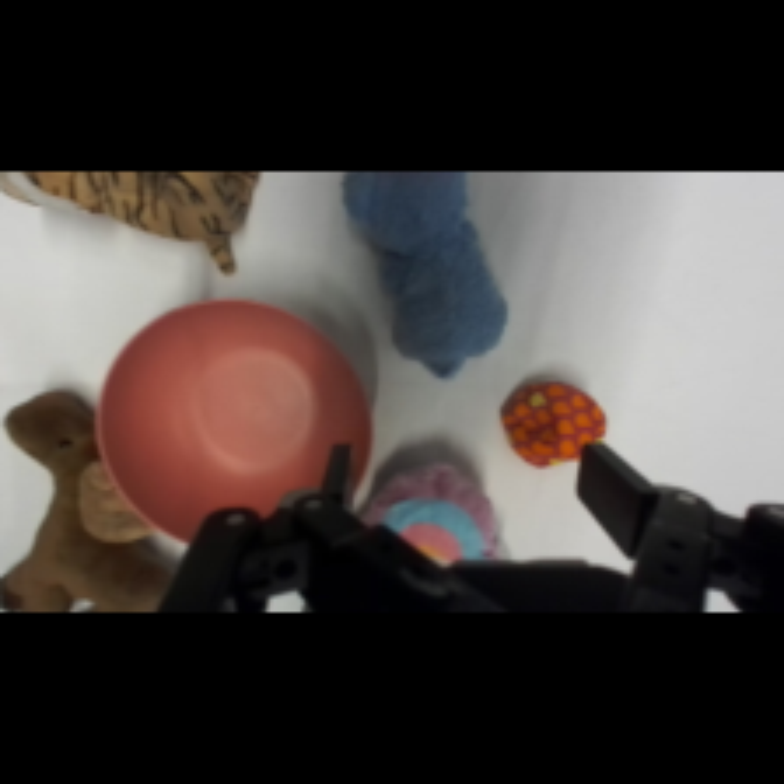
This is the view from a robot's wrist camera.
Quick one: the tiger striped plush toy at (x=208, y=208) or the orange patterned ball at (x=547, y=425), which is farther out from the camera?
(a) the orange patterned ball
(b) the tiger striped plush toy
a

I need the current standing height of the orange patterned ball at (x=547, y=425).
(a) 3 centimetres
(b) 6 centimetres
b

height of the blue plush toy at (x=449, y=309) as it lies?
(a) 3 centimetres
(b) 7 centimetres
b

